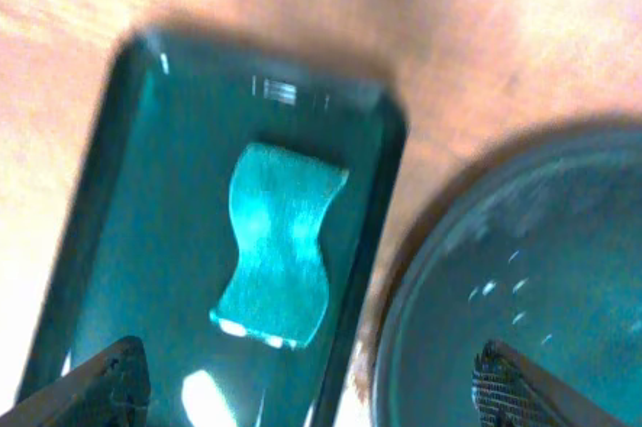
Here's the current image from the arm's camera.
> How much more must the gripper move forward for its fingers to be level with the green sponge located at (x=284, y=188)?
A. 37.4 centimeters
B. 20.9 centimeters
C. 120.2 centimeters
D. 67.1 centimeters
B
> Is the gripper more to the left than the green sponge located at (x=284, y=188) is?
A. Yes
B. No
B
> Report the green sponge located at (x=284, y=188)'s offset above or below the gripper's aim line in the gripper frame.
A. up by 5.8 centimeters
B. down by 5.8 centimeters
B
